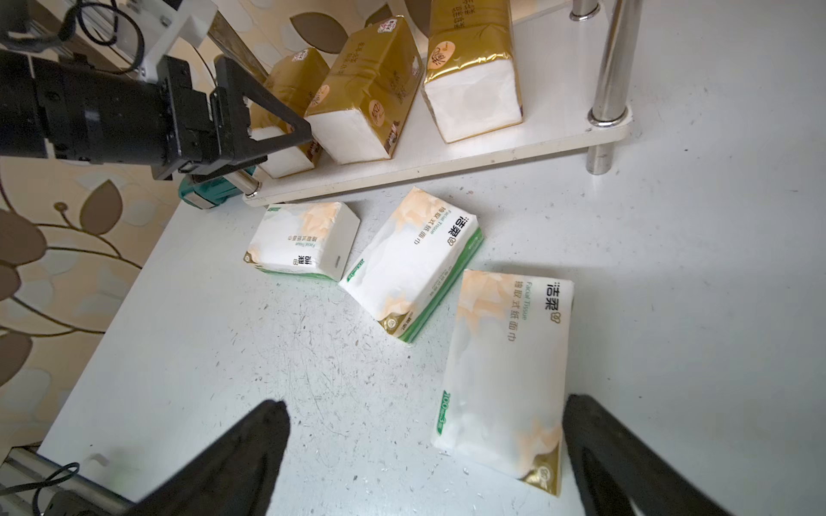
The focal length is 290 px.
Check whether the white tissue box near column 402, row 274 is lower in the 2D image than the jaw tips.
No.

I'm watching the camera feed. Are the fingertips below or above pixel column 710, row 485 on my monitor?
Above.

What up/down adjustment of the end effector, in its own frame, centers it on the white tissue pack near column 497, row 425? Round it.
0.10 metres down.

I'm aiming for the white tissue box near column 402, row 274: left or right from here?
Left.

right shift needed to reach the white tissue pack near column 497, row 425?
Yes.

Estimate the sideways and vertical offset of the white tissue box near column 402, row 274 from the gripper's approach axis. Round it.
0.02 metres left / 0.06 metres down.

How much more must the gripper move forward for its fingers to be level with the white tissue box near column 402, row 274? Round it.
0.18 metres.

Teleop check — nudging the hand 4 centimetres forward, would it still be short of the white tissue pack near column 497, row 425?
Yes.

